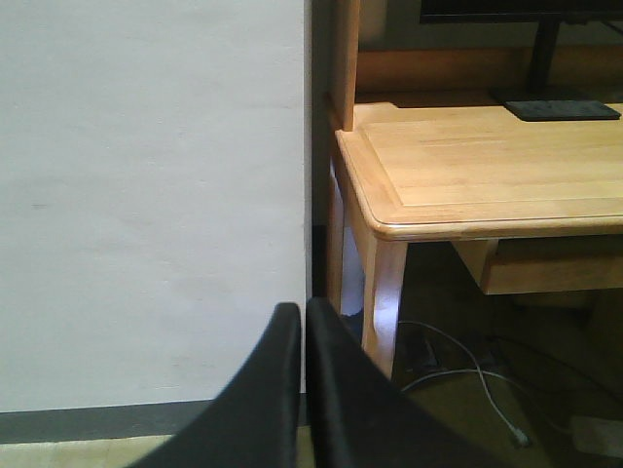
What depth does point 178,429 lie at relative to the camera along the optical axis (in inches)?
43.39

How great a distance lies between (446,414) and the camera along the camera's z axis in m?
1.183

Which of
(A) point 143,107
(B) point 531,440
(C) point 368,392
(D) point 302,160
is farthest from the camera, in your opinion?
(B) point 531,440

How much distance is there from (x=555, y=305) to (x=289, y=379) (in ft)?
5.343

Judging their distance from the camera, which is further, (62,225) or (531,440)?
(531,440)

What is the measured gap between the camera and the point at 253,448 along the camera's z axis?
6.2 centimetres

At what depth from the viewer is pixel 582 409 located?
3.904 feet

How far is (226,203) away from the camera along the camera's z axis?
84.0 centimetres

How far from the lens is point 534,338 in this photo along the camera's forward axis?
1383 millimetres

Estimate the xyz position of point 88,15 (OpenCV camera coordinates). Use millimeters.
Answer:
(-296, -276, 675)

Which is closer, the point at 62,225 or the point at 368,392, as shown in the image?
the point at 368,392

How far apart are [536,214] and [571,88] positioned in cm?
53.1

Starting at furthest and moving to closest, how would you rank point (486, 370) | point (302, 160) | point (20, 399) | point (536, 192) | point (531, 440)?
point (486, 370) > point (531, 440) > point (20, 399) > point (302, 160) > point (536, 192)

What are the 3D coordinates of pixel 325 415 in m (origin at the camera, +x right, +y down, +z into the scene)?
(0.004, 0.031, 0.076)

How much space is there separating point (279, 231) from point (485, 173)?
37.5 centimetres

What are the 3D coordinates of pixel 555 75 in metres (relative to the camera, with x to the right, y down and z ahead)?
(0.513, -0.281, 0.988)

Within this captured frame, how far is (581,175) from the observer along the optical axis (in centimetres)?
64.3

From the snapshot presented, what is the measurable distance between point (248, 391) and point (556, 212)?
0.573 m

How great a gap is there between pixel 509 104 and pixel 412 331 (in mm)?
754

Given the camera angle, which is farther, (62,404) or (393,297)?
(62,404)

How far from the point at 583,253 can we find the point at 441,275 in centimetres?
103.8

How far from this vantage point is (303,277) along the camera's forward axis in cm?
93.3

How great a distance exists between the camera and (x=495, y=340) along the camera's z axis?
1.382 metres
